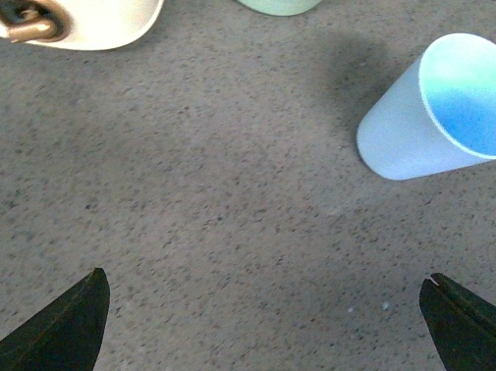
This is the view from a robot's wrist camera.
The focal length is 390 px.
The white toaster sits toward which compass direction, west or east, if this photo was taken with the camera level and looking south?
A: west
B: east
B
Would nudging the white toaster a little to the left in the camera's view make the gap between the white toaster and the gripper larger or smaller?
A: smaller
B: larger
B
